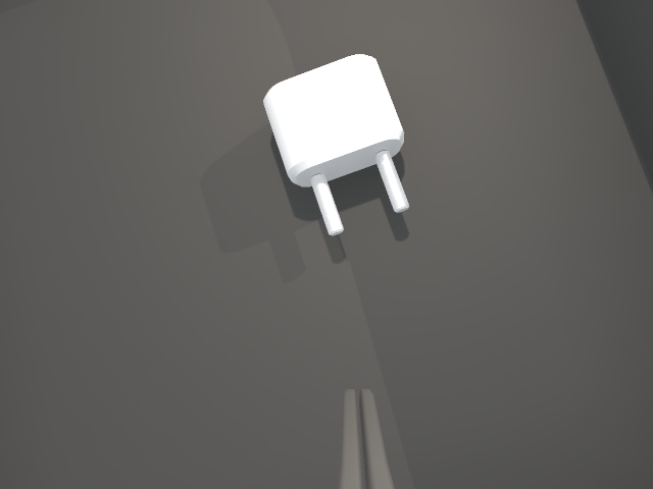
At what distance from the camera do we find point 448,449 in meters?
0.167

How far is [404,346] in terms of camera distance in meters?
0.173

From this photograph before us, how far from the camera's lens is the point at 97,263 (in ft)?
0.614

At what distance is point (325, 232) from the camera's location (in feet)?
0.593

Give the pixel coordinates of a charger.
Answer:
[337, 129]

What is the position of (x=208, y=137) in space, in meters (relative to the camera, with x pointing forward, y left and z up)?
(0.190, 0.037, 0.033)

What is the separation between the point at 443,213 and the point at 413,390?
0.051 m

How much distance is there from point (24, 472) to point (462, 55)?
17.9 centimetres

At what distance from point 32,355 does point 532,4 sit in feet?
0.604

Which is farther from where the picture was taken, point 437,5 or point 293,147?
point 437,5

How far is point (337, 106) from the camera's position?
0.164m

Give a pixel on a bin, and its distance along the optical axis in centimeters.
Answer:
(218, 289), 18.2 centimeters

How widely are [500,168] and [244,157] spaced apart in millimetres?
76

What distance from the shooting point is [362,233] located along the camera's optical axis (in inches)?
7.06

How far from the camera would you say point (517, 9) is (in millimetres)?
185

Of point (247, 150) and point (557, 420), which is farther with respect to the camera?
point (247, 150)

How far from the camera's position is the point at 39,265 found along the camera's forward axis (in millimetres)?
189

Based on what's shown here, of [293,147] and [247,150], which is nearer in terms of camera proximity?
[293,147]

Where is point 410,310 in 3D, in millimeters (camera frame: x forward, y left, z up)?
(174, -24, -19)
